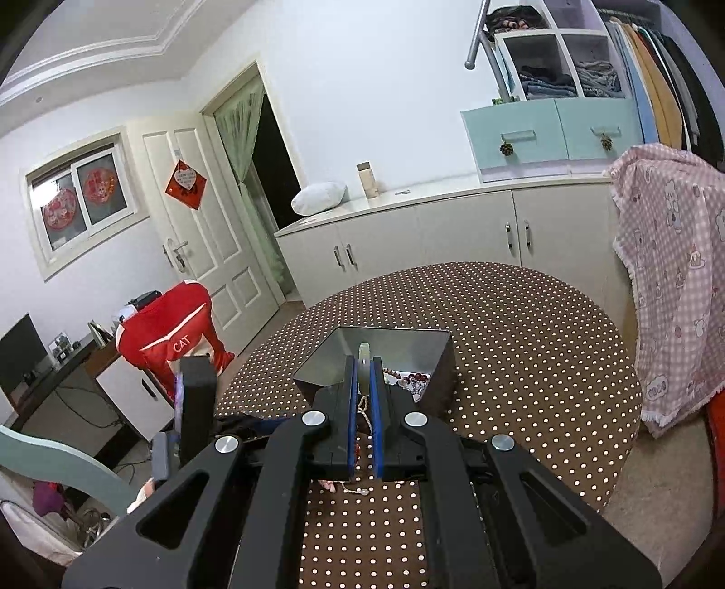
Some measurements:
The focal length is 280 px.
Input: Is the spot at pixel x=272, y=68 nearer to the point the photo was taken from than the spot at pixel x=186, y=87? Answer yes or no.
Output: yes
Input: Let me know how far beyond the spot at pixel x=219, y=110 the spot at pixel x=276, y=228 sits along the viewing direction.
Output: 79 cm
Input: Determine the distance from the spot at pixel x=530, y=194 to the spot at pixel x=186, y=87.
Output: 281 cm
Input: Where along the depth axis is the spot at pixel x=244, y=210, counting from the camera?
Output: 222 cm
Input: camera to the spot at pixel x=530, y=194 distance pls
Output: 78 cm
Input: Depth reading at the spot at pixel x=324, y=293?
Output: 145 cm
